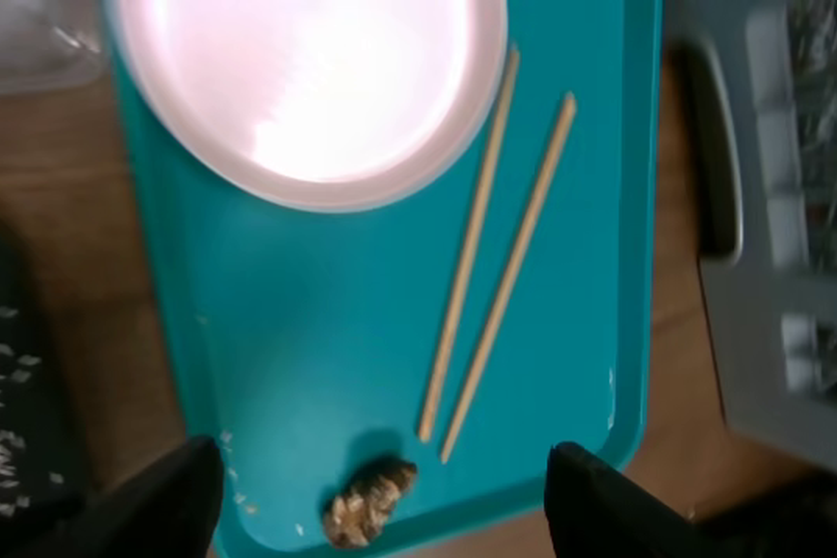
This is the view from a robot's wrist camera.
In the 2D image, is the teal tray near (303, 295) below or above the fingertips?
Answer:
above
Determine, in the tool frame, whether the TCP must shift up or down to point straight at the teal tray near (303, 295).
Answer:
down
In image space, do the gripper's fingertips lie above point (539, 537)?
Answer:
yes
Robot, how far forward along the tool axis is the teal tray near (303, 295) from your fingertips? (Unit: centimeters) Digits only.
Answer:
18.1
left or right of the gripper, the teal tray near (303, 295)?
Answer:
left
